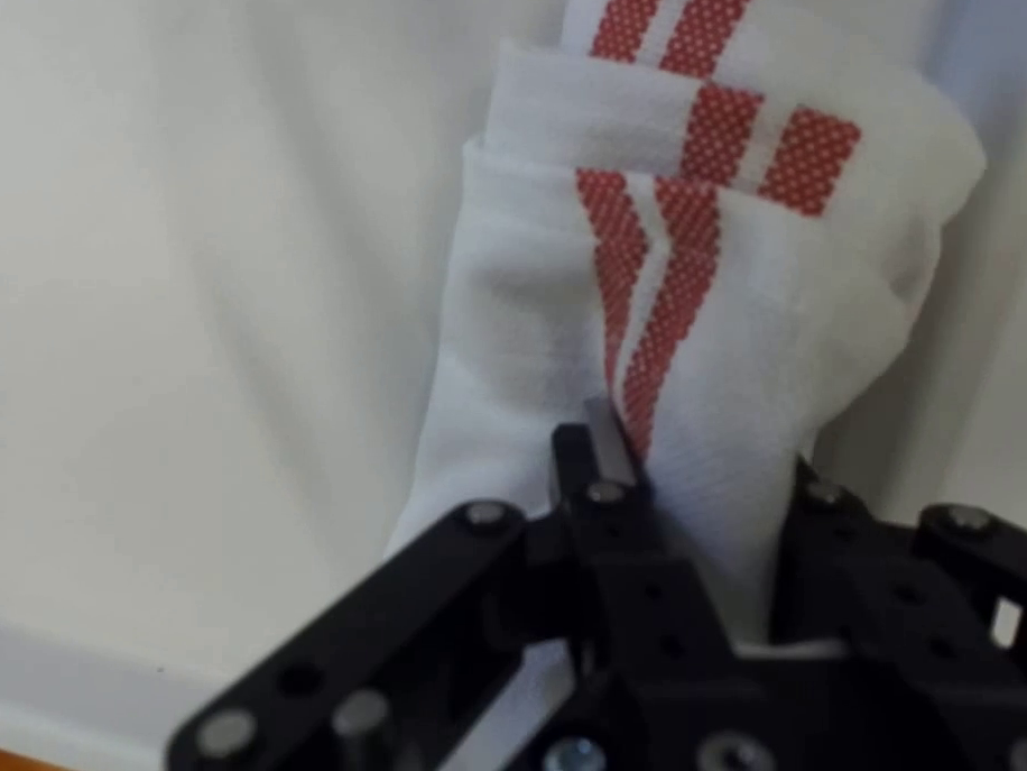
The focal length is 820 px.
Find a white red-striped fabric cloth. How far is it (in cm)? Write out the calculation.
Location: (720, 168)
Opposite edges: (459, 223), (869, 381)
Size in the image = sqrt((869 - 459)^2 + (381 - 223)^2) = 439 px
Physical size: about 8.2 cm
Depth = focal length * physical size / size in the image = 820 * 8.2 / 439 = 15.3 cm
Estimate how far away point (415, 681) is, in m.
0.095
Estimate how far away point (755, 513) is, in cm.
12.9
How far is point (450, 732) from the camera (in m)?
0.108
